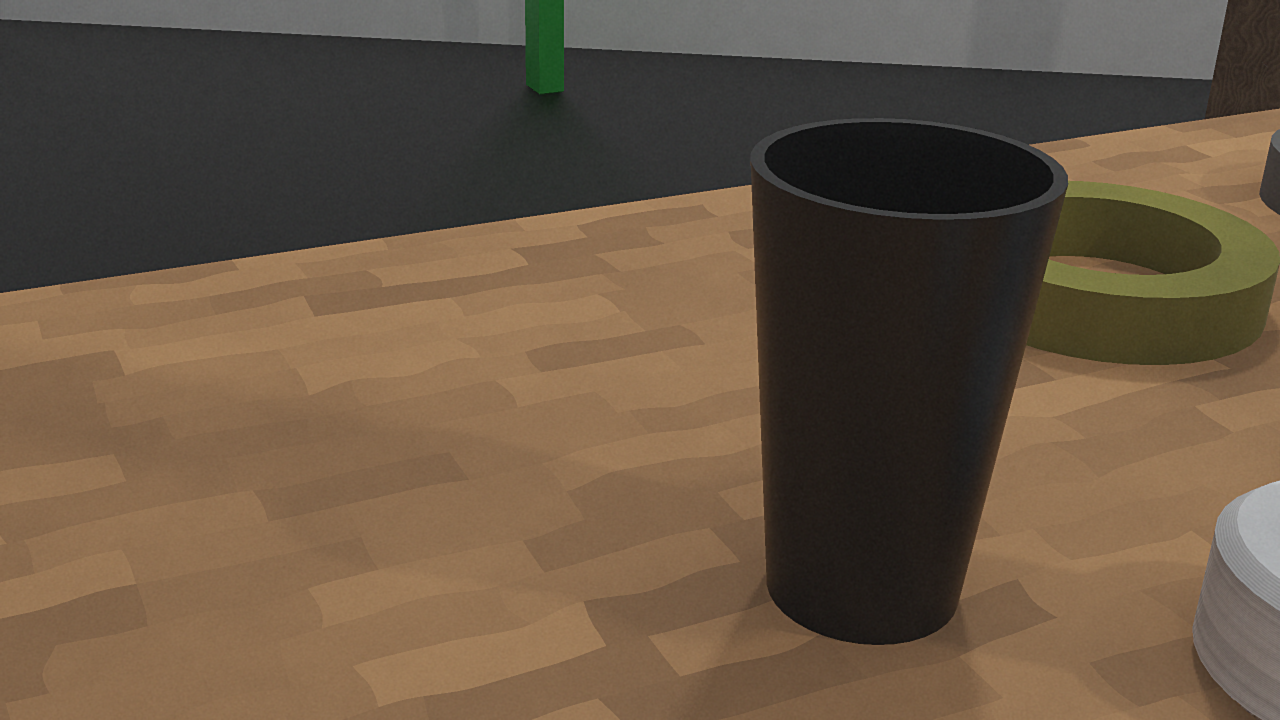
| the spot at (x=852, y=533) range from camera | 326 millimeters |
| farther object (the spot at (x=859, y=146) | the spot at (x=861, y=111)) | The spot at (x=861, y=111) |
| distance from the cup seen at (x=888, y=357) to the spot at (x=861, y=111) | 3080 millimeters |
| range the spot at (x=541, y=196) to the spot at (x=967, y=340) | 2477 millimeters |
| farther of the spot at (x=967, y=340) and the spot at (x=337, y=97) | The spot at (x=337, y=97) |
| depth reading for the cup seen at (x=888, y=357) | 302 millimeters |
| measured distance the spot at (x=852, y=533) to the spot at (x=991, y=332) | 56 millimeters |
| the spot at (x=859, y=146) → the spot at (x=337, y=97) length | 3096 millimeters |
